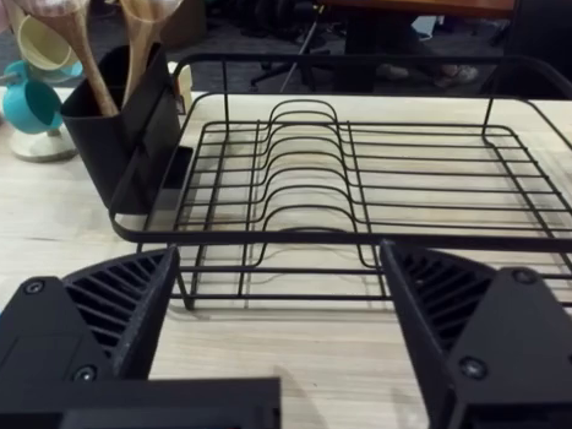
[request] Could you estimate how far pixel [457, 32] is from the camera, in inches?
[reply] 112.6 inches
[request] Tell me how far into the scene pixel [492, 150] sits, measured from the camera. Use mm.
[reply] 536 millimetres
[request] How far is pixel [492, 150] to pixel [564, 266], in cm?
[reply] 19.0 centimetres
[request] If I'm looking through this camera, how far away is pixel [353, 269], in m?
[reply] 0.353 metres
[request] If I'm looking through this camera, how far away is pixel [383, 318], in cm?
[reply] 35.0 centimetres
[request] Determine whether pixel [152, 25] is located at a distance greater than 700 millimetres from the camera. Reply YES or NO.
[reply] NO
